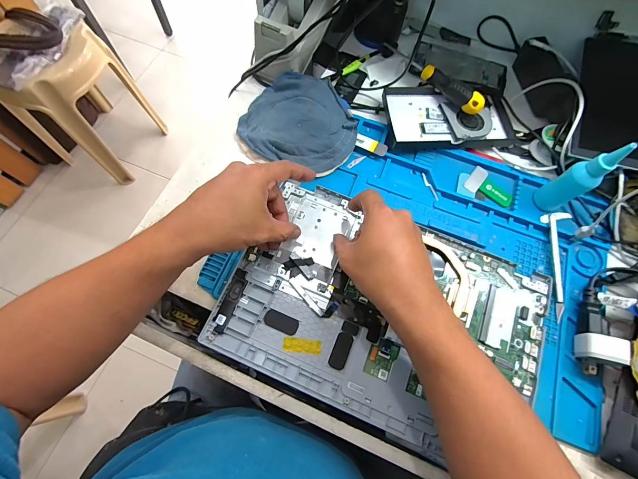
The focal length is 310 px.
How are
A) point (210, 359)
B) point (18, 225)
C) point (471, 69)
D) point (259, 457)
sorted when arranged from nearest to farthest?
point (259, 457), point (210, 359), point (471, 69), point (18, 225)

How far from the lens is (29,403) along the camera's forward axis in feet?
0.906

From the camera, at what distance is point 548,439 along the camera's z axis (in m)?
0.238

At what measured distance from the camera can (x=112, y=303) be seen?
27.8 centimetres

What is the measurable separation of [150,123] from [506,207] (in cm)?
132.1

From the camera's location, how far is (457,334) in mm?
267

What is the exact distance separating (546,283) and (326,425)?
31.6cm

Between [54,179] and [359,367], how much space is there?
58.27 inches

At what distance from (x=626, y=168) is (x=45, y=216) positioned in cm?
170.4

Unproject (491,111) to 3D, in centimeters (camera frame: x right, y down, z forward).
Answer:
(26.5, -19.7, 48.0)

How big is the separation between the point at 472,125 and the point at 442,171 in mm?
90

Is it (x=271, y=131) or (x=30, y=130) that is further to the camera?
(x=30, y=130)

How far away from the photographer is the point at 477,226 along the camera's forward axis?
0.411 metres

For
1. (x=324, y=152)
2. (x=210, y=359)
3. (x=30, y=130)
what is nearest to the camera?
(x=210, y=359)

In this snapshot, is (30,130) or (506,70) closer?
(506,70)

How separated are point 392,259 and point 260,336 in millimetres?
176

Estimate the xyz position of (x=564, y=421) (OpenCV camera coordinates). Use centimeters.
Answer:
(26.5, 19.7, 33.7)

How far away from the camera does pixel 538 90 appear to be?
0.475 metres

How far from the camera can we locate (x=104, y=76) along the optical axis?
1.294 m

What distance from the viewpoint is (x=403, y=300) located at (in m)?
0.275

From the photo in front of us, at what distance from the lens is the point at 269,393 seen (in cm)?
35.7

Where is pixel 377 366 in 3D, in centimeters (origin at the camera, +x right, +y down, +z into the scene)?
(6.5, 14.2, 34.8)

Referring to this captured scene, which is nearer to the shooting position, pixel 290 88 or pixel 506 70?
pixel 290 88
